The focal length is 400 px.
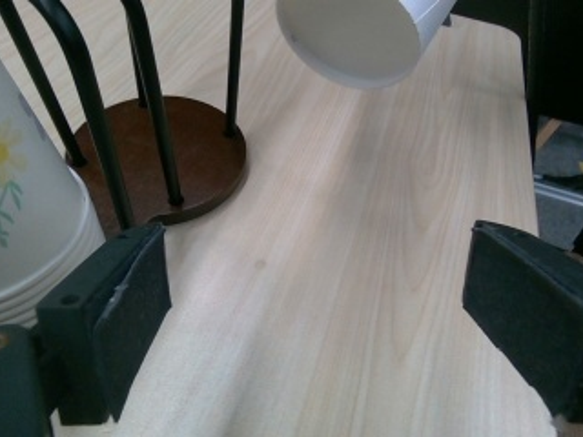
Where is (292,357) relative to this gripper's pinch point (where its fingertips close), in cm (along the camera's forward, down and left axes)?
(6.7, 5.6, 0.6)

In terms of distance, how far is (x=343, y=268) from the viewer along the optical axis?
0.705 feet

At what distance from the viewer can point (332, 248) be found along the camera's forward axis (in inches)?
8.74

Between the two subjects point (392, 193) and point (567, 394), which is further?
point (392, 193)

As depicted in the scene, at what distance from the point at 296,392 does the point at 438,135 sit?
0.22 meters

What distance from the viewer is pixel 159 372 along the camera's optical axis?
0.17 metres

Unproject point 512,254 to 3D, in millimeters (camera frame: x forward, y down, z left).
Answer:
(82, 7, -45)

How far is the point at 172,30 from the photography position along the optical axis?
0.35 m

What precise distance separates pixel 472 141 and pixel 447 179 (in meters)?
0.05

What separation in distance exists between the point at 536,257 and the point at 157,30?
1.203 feet

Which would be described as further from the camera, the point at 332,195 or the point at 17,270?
the point at 332,195

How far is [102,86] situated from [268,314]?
0.716ft

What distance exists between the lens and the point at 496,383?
185 mm

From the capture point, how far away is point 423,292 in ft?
0.69

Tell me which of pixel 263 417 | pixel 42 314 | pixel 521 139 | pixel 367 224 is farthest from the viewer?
pixel 521 139

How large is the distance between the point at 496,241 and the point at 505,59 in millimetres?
379

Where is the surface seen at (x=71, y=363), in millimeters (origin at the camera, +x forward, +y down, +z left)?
(64, 24, 36)

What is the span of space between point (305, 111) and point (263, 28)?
0.13 meters

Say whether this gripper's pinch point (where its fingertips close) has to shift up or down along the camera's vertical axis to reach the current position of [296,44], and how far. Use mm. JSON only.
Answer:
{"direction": "up", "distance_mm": 74}

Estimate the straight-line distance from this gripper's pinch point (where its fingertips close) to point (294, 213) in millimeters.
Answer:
121

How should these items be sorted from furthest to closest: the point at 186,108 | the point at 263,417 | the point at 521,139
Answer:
the point at 521,139 > the point at 186,108 > the point at 263,417

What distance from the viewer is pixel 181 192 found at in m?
0.22

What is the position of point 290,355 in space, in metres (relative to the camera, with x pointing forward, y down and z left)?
(0.181, 0.063, 0.001)

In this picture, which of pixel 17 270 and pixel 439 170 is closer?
pixel 17 270

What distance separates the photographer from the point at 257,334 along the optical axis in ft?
0.61

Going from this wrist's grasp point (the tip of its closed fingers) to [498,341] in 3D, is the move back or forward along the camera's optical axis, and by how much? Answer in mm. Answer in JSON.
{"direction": "back", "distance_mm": 25}

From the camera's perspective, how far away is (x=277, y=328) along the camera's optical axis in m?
0.19
